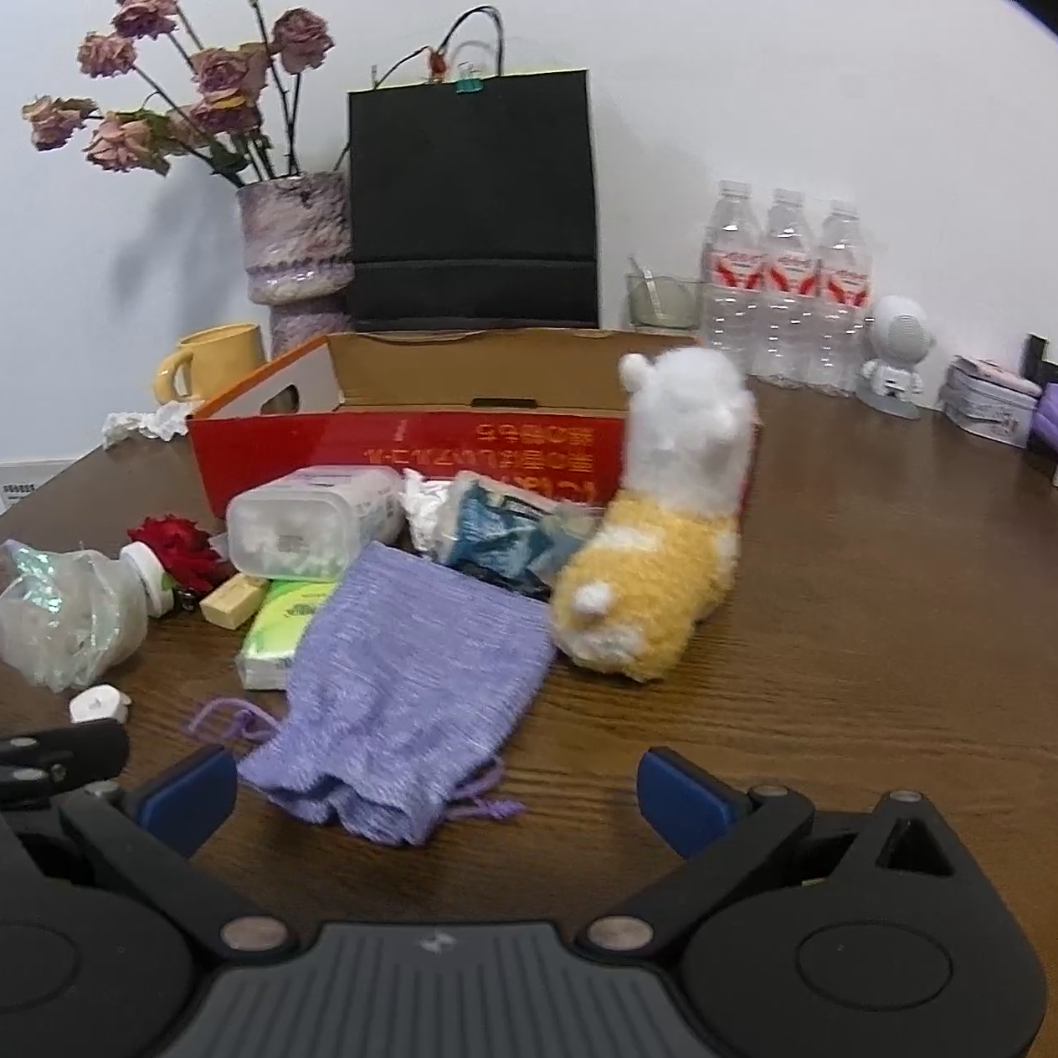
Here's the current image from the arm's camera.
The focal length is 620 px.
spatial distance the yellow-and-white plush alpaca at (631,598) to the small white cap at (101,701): 22.3 cm.
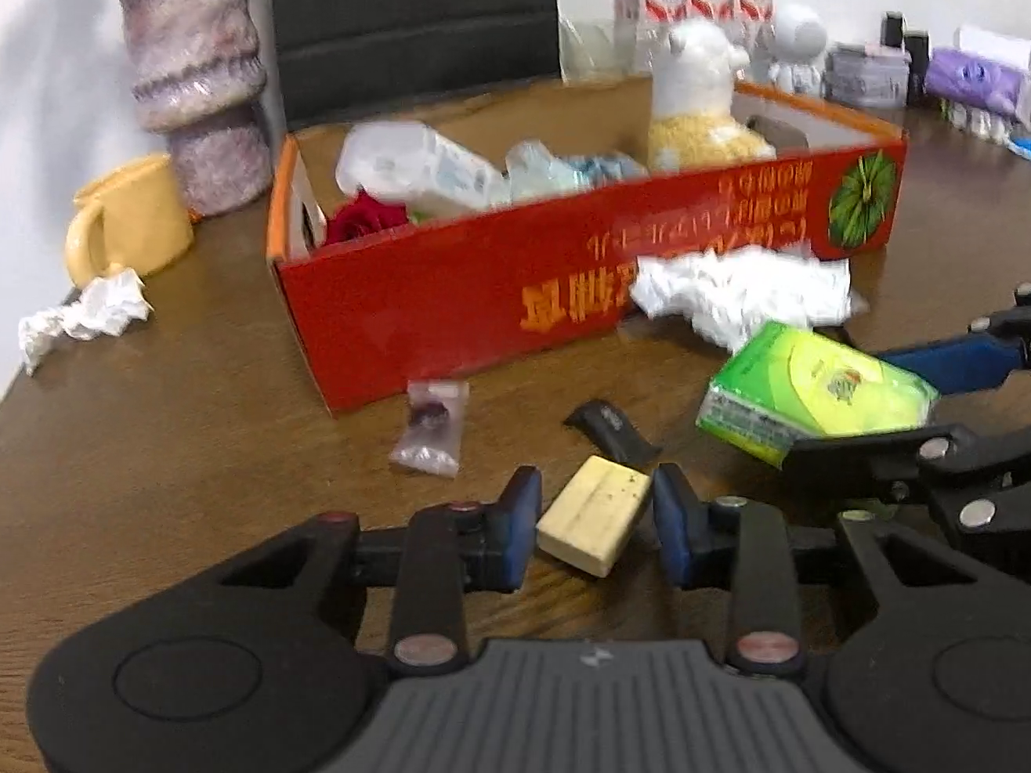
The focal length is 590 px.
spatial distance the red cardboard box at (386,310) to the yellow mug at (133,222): 31.4 cm.
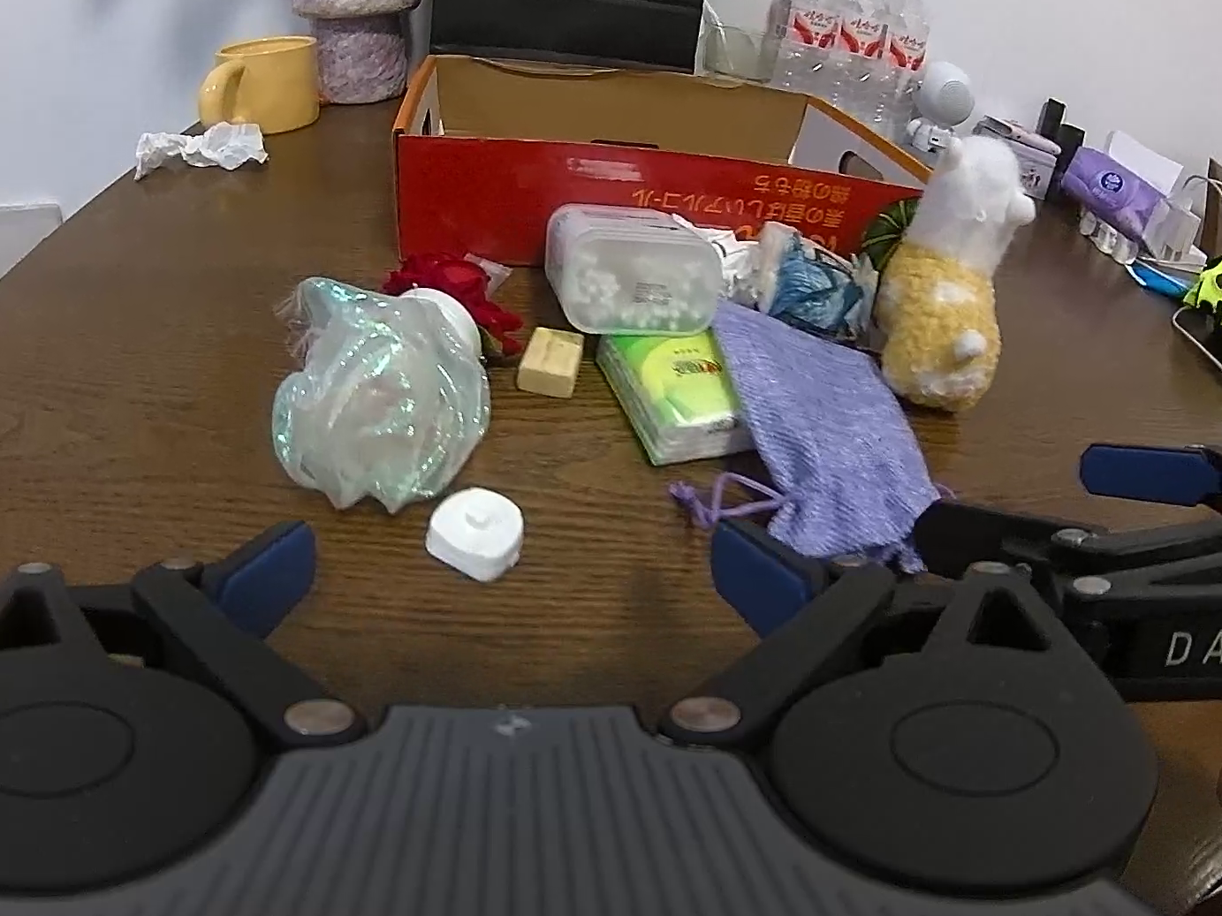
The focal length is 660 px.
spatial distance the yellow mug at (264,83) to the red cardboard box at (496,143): 32.4 cm.
